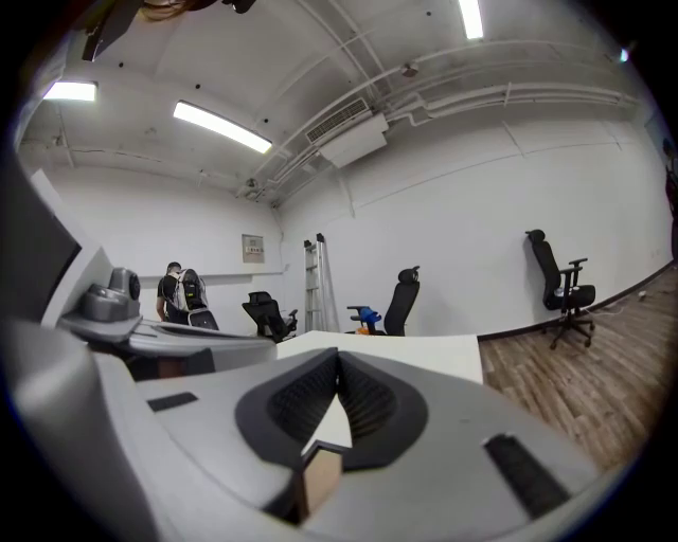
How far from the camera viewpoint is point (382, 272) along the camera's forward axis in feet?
7.38

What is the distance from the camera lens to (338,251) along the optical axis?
267.7 cm

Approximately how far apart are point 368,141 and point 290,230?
2.28 m

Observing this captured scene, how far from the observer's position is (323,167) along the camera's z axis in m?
2.75

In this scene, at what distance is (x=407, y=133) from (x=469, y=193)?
136.9 cm

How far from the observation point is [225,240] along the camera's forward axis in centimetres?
247.2

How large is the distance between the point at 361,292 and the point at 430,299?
3.286 ft

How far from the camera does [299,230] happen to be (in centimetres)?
320.5

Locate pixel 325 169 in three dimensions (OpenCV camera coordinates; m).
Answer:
(-0.213, -1.855, 2.697)

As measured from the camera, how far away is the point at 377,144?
1.97m

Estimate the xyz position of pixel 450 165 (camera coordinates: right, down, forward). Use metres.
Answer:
(1.547, -1.408, 1.670)

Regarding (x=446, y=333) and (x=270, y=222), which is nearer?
(x=446, y=333)

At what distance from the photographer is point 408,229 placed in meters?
2.05

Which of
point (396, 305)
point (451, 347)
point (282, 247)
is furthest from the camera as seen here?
point (282, 247)

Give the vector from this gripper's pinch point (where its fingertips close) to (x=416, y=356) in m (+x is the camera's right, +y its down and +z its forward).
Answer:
(0.245, 0.208, 0.305)

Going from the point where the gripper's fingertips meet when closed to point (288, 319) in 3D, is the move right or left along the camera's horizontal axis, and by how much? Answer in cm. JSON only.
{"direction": "left", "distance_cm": 76.5}

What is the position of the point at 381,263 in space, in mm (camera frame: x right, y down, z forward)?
(650, -84, 2260)

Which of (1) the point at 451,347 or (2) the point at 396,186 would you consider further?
(2) the point at 396,186

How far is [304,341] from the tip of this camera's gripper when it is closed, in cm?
73.9

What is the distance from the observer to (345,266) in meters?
2.60

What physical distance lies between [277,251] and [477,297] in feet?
11.82

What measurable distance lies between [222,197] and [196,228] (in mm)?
834

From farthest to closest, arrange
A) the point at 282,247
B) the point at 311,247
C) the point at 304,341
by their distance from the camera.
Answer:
the point at 282,247
the point at 311,247
the point at 304,341

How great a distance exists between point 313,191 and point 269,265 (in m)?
1.76

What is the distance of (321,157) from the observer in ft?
8.67

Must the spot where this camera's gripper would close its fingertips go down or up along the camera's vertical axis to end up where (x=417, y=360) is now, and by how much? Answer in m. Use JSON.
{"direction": "down", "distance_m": 0.207}

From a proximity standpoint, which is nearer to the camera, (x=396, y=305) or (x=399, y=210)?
(x=396, y=305)
